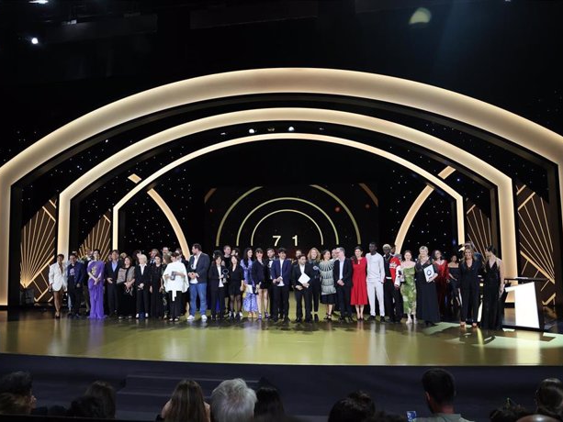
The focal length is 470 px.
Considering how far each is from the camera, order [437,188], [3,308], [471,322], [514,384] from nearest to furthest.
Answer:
[514,384] < [471,322] < [3,308] < [437,188]

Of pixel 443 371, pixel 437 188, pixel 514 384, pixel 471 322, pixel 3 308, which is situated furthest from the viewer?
pixel 437 188

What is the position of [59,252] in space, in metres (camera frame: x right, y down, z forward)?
(-6.64, 1.25, 13.81)

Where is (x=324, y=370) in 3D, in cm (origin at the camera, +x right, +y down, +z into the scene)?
(49, 181, 530)

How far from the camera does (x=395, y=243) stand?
17517 millimetres

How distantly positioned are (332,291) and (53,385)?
5617 millimetres

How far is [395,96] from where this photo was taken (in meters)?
9.50

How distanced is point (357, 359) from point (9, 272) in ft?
34.5

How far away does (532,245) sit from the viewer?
43.3 feet

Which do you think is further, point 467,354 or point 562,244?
point 562,244

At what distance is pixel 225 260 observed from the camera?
412 inches

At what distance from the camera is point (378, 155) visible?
48.6 feet

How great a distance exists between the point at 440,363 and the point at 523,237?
9573 millimetres

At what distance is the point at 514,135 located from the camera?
9765 millimetres

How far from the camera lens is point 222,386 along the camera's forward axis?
2988mm

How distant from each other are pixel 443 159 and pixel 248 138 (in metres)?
5.71

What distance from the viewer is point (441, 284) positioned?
407 inches

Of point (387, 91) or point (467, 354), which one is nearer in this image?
point (467, 354)

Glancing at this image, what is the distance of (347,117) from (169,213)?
31.6ft

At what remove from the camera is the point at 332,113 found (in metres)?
12.0

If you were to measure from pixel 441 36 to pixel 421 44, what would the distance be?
0.34m

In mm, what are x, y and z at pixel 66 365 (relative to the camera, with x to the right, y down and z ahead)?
(-2699, 1943, 5811)

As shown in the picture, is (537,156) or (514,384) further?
(537,156)
